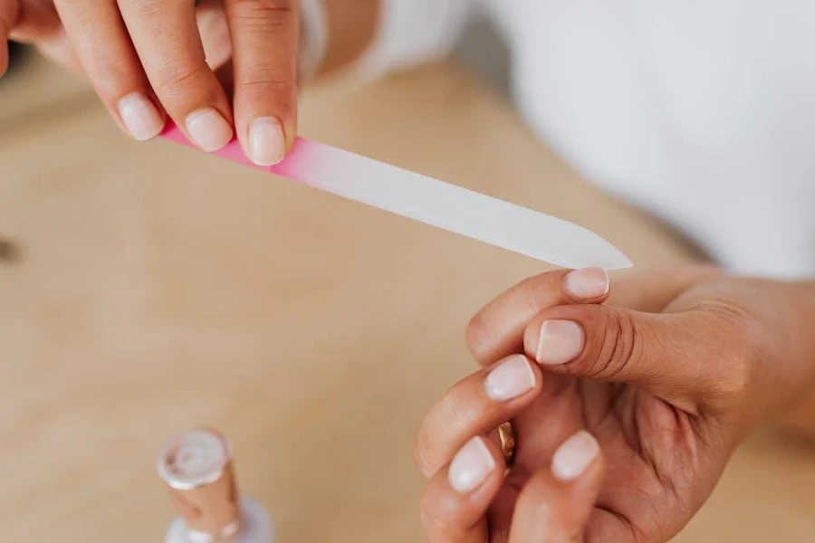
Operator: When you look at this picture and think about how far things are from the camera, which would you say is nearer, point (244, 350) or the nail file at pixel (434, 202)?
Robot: The nail file at pixel (434, 202).
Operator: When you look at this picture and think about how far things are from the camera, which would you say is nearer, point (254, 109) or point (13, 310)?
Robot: Point (254, 109).
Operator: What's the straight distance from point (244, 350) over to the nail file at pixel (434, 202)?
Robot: Approximately 5.0 inches.
